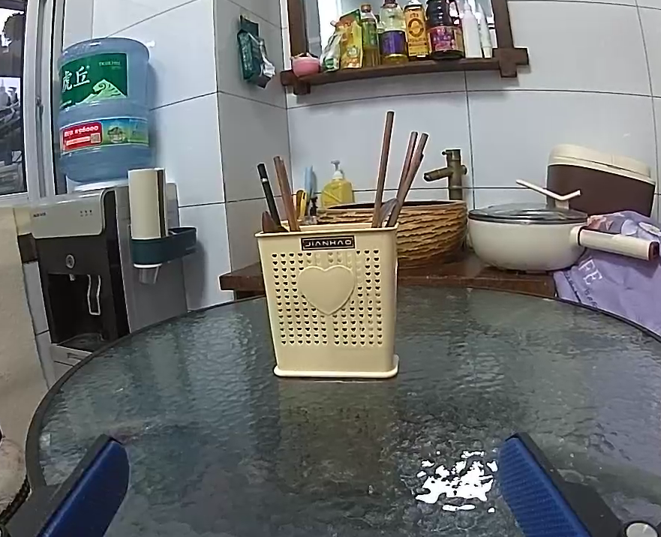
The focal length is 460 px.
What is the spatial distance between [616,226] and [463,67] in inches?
26.57

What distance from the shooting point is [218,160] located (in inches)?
46.07

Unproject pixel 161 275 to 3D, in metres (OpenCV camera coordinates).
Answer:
(-0.448, 0.015, 1.172)

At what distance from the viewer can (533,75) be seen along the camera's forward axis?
47.58 inches

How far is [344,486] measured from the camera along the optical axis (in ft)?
0.960

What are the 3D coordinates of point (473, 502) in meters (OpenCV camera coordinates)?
(0.094, 0.149, 0.261)

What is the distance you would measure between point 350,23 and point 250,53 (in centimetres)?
33.4

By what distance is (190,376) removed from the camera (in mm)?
506

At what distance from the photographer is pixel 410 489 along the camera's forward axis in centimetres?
28.4

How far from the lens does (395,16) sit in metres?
1.249

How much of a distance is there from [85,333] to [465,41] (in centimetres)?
134.1

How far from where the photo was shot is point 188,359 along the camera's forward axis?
562 mm

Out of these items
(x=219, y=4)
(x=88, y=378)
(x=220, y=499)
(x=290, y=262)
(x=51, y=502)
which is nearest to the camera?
(x=51, y=502)

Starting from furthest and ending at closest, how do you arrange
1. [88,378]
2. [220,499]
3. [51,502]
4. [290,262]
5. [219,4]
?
[219,4], [88,378], [290,262], [220,499], [51,502]

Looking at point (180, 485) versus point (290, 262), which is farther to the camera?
point (290, 262)

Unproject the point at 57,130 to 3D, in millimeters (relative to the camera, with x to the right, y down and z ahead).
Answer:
(-812, -431, 1173)

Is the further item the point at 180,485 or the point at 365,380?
the point at 365,380

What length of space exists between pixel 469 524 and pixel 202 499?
178 millimetres

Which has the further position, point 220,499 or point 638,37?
point 638,37

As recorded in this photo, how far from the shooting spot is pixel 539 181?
1.265 metres

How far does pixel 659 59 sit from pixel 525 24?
1.459ft

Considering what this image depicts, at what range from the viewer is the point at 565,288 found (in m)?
0.856

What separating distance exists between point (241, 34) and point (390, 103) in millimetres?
501
